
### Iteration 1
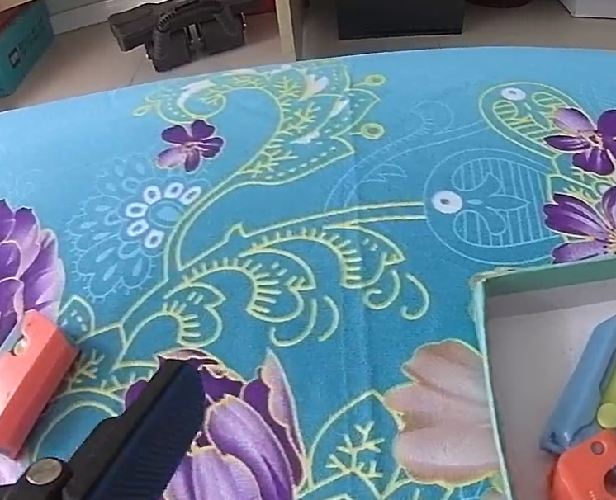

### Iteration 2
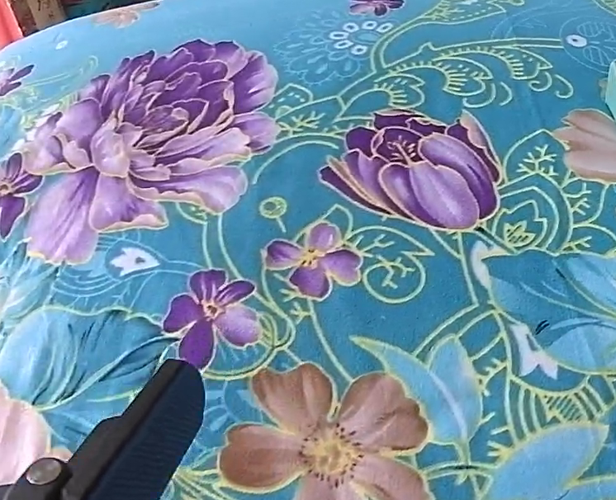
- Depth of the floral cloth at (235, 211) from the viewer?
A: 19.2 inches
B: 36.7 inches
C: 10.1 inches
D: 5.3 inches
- C: 10.1 inches
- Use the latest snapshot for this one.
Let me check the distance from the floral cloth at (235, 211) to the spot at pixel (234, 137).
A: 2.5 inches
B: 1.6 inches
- A: 2.5 inches
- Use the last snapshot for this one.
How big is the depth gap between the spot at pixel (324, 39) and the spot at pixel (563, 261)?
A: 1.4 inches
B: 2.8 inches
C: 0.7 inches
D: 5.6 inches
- D: 5.6 inches
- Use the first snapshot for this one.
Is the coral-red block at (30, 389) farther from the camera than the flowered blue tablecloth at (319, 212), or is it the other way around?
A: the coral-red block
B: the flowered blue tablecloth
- B: the flowered blue tablecloth
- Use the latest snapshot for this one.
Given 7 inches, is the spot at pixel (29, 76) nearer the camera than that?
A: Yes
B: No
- B: No
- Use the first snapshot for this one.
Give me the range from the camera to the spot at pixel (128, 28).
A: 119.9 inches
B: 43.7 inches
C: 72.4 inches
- B: 43.7 inches
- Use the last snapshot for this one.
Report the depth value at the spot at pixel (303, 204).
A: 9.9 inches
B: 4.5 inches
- A: 9.9 inches
